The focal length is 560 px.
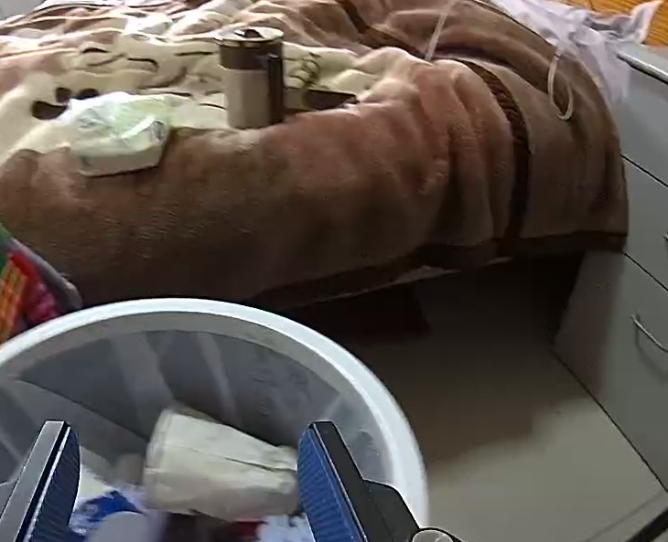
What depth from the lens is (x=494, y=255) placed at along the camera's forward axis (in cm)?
79.9

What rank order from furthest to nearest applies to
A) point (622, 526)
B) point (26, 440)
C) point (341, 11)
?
point (341, 11), point (622, 526), point (26, 440)

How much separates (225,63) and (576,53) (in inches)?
21.60

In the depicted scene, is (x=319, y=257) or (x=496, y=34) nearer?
(x=319, y=257)

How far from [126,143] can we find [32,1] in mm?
2274

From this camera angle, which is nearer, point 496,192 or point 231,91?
point 231,91

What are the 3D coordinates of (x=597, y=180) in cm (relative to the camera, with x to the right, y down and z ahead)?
(40.5, -13.5, 78.0)

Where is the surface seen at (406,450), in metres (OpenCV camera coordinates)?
(0.033, 0.074, 0.231)

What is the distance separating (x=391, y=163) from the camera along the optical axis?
66.5cm

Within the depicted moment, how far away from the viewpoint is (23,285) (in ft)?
1.57

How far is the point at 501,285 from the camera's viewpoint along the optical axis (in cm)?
117.0

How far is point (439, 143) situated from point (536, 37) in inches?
12.62

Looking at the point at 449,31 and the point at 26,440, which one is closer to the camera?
the point at 26,440

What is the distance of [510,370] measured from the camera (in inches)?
38.52

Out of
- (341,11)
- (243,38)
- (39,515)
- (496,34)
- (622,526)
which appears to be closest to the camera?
(39,515)

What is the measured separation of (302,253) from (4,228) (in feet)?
1.10

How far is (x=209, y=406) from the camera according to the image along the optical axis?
0.33 m

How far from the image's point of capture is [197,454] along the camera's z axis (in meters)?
0.28

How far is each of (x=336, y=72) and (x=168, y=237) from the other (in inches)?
17.09

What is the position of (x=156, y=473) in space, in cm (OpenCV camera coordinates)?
(-9.0, 10.7, 27.1)

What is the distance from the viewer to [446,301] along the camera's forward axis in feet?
3.64

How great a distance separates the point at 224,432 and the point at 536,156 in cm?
62.5

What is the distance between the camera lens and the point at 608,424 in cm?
88.8
